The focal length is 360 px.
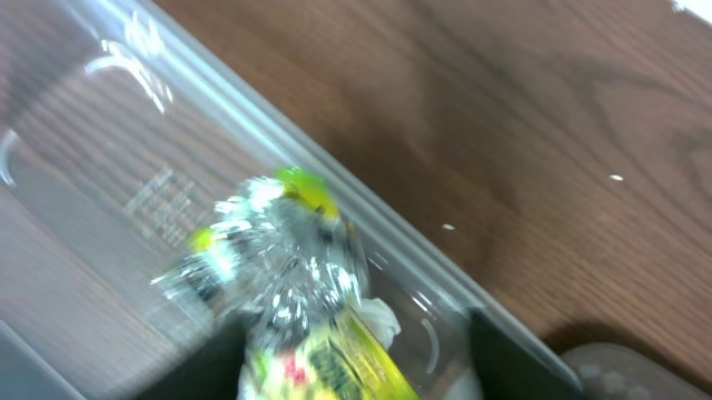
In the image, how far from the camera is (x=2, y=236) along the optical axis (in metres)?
0.21

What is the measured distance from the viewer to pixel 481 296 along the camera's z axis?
0.23 metres

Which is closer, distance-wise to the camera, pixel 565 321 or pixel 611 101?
pixel 565 321

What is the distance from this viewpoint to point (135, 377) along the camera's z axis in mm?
204

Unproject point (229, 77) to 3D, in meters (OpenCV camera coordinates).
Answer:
(-0.086, -0.082, 0.239)

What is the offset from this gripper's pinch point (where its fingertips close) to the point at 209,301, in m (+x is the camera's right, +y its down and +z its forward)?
(-0.085, 0.025, 0.112)

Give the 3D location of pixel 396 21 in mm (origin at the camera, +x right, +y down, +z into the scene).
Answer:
(27, -127, 256)

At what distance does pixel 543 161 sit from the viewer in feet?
0.81

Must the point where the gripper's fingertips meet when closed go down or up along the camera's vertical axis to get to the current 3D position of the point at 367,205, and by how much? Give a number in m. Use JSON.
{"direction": "up", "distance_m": 0.031}

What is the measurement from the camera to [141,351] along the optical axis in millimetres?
206

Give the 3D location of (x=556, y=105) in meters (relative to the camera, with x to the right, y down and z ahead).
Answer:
(0.140, -0.067, 0.253)

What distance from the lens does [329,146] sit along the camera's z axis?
237 mm

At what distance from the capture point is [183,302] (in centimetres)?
21.1

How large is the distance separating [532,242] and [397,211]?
0.09m

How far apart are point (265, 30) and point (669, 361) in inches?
13.50

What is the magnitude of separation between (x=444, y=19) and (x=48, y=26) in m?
0.26

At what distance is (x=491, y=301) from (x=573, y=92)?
0.525ft

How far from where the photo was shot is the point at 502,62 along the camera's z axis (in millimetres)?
256

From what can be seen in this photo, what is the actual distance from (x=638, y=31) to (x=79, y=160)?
397 millimetres

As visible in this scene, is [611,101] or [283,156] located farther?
[611,101]

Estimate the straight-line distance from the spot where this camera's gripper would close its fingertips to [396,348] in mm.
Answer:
136

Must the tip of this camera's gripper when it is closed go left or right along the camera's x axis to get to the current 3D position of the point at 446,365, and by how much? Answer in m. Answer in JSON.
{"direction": "right", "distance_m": 0.054}

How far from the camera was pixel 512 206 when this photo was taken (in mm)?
239

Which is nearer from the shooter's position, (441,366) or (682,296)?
(441,366)

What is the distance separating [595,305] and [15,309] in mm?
351
